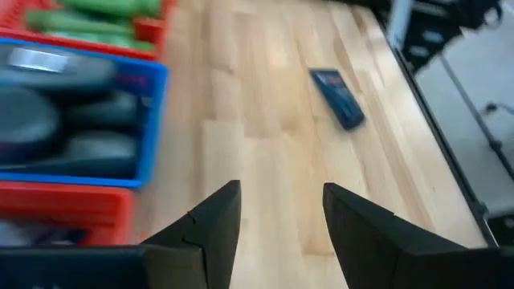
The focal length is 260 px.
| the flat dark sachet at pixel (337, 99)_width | 3 centimetres |
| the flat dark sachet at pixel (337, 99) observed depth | 32 centimetres |
